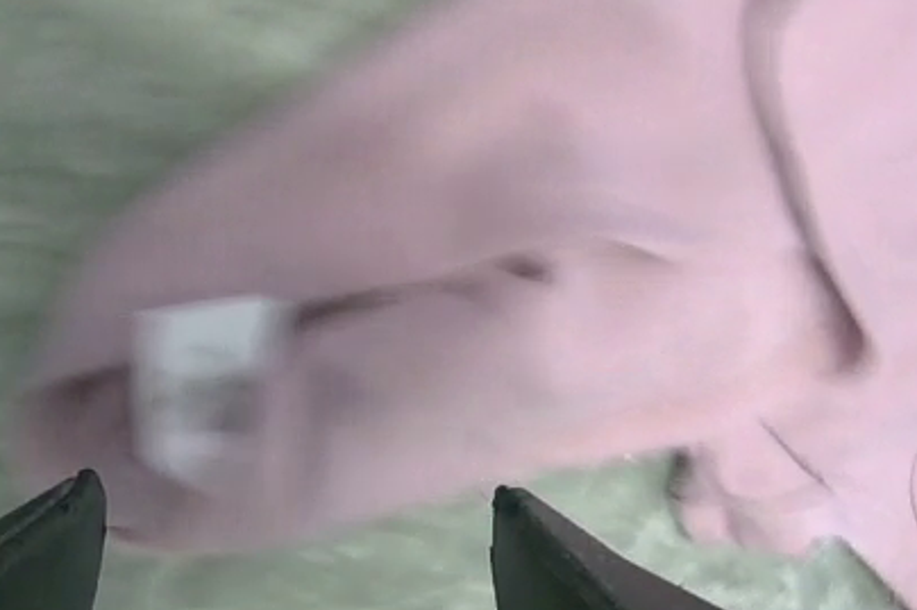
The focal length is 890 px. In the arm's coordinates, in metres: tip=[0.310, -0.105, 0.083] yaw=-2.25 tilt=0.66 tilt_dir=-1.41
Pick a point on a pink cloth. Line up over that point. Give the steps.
Pink cloth: at (700, 187)
Where the gripper would land: (164, 360)
Error right in the picture ≈ 0.164 m
Error up in the picture ≈ 0.029 m
Picture right, in the arm's axes = (cos(yaw), sin(yaw)) = (cos(-2.25), sin(-2.25)) = (-0.628, -0.778)
Picture up, in the arm's axes = (-sin(yaw), cos(yaw)) = (0.778, -0.628)
Move = error right × picture right + error up × picture up = 0.164 × (-0.628, -0.778) + 0.029 × (0.778, -0.628) = (-0.080, -0.146) m
New position = tip + move = (0.310, -0.105) + (-0.080, -0.146) = (0.230, -0.251) m
Distance to move = √((-0.080)² + (-0.146)²) = 0.166 m
Lined up to begin with (within 0.02 m)? 0.166 ≥ 0.02, so no
